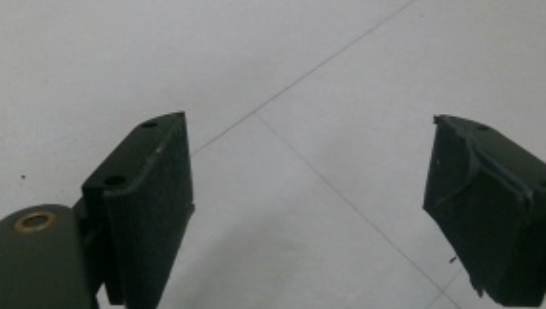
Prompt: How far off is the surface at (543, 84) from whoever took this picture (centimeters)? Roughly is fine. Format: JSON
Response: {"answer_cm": 17}

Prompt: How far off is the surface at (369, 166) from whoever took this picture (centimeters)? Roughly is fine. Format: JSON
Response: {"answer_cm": 15}

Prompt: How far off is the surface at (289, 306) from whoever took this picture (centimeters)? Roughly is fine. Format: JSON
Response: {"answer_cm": 13}

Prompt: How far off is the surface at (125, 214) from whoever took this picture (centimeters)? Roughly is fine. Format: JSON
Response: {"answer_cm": 8}

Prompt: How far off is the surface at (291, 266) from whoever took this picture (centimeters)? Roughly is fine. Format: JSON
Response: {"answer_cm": 13}

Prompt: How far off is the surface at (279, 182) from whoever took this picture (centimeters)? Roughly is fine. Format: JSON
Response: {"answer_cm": 15}

